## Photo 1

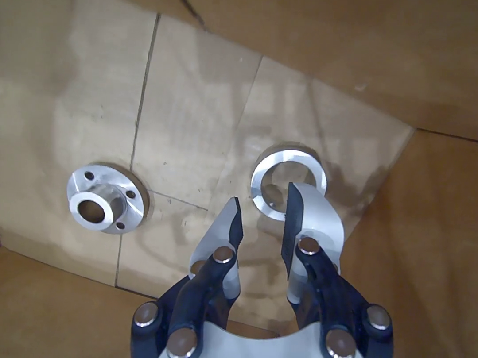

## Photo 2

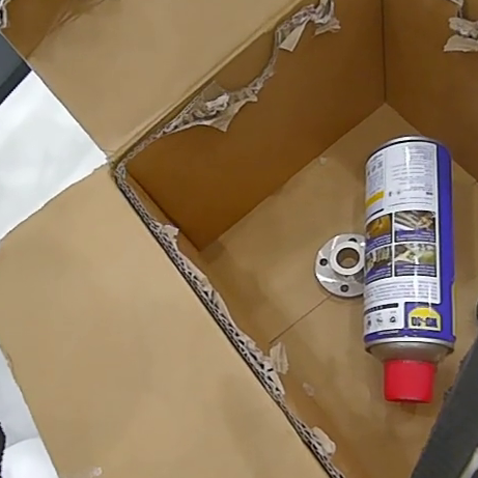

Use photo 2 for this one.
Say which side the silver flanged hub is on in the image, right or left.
right
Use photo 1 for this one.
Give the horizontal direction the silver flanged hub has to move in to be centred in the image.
right
